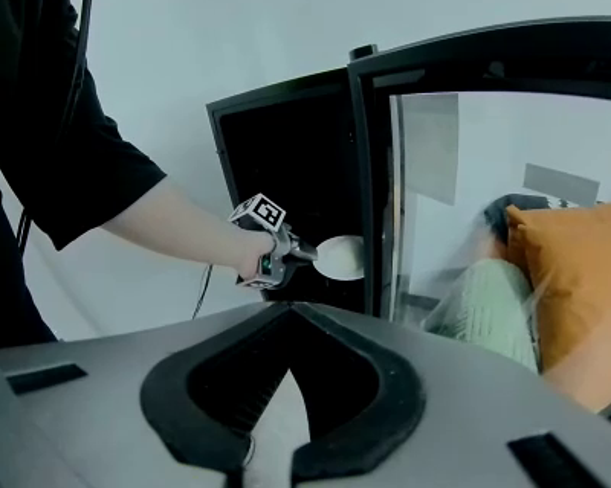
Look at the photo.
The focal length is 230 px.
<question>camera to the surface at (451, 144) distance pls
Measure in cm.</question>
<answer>It's roughly 18.0 centimeters from the lens.</answer>
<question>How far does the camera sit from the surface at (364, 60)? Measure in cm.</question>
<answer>17.7 centimeters or so.</answer>
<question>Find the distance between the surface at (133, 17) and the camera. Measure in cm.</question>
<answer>It's 38.8 centimeters away.</answer>
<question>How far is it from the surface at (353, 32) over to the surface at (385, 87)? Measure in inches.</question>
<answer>I'd say 25.3 inches.</answer>
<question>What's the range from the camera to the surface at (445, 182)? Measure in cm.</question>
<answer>I'd say 20.6 centimeters.</answer>
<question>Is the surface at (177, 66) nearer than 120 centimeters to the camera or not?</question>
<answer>Yes.</answer>
